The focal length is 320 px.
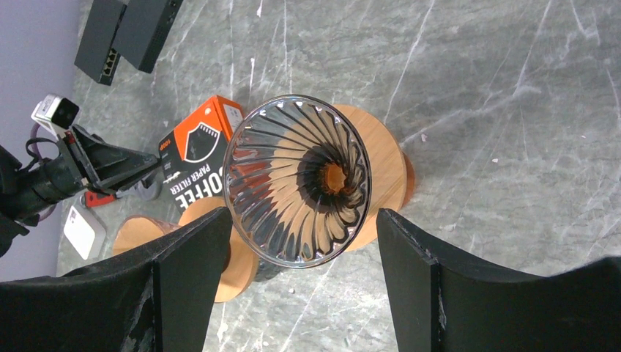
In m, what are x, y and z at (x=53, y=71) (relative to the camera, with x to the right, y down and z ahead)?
(-0.573, -0.224, 0.685)

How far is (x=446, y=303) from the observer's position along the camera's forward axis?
73mm

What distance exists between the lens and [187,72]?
1.763ft

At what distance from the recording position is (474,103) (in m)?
0.34

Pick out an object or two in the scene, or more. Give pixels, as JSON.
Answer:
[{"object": "ribbed clear glass dripper", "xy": [296, 176]}]

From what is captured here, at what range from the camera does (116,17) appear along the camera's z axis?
23.16 inches

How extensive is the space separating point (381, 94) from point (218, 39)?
29.1 centimetres

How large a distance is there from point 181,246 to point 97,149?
45.4 centimetres

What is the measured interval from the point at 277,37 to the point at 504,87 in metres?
0.30

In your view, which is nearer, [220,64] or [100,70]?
[220,64]

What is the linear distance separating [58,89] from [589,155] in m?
0.94

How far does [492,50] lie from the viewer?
332 millimetres

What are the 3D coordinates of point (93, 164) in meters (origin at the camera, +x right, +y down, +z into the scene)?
(-0.316, -0.014, 0.446)

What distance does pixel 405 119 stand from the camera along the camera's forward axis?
37.2cm

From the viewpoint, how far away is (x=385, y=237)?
5.19 inches

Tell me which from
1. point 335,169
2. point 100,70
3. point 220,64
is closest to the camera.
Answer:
point 335,169

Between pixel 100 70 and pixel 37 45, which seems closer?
pixel 100 70

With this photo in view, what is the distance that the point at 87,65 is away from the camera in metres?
0.63
